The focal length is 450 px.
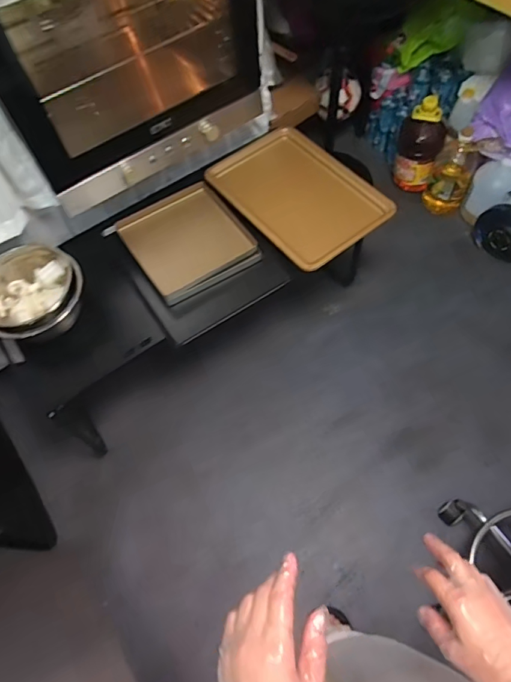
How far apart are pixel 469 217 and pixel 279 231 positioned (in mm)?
1109

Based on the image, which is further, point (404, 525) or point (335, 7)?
point (335, 7)

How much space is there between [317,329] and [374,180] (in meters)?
0.899

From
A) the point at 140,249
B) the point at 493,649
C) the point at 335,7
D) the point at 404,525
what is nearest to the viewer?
the point at 493,649

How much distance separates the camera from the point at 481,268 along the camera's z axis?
1.807 m

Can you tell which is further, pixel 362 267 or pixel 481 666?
pixel 362 267

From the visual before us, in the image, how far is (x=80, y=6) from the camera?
159.3 cm

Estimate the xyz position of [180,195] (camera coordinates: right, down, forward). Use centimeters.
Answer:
(-22.8, -44.1, 137.5)

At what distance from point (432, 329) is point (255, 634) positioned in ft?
5.190

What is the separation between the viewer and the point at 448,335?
1.729 metres

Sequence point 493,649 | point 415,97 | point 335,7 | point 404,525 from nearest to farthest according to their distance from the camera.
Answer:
point 493,649 < point 404,525 < point 335,7 < point 415,97

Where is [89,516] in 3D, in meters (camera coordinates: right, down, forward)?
(-0.503, 0.534, 1.380)

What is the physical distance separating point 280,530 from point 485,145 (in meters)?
1.652

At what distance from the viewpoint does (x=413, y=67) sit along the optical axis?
2024 mm

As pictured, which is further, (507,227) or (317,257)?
(507,227)

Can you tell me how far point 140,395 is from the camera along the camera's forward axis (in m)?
1.427

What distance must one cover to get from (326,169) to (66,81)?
1.119 m

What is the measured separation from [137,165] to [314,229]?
0.517 m

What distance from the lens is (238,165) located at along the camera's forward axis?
4.709 feet

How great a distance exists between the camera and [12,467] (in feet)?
4.336

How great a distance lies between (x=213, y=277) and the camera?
48.54 inches

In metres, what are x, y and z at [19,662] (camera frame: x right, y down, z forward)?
(-0.358, 0.487, 0.689)

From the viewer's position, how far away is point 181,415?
1456 millimetres
